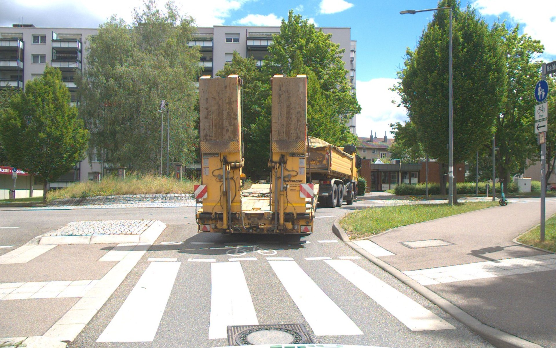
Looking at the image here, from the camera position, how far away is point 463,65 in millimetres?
21292

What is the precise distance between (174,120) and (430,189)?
2781 centimetres

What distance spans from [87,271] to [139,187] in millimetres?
15817

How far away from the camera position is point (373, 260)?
8.46m

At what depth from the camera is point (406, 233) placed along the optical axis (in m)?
11.0

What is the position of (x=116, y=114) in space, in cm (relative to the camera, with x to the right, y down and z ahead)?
(-1584, -514, 4450)

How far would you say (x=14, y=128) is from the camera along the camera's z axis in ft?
117

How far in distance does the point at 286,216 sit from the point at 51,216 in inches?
469

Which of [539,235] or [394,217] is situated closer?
[539,235]

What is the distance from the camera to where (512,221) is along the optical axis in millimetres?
13367

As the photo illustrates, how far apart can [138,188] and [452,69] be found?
15574mm

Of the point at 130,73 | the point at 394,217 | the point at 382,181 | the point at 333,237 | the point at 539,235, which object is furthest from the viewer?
the point at 382,181

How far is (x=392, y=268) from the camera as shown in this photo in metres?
7.57

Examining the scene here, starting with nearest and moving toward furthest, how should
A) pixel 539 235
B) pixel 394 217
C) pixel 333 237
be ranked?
pixel 539 235 < pixel 333 237 < pixel 394 217

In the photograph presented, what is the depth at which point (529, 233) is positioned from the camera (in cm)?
998

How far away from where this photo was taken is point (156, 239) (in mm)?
10576

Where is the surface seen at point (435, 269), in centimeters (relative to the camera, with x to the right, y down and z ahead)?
(238, 145, 726)

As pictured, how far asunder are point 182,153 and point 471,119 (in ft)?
100

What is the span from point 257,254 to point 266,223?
1.05 metres

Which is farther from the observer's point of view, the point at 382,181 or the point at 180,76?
the point at 382,181

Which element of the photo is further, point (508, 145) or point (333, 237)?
point (508, 145)

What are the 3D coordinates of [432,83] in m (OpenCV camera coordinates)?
(6.95, -3.85, 21.63)

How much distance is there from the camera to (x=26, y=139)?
36.7 meters
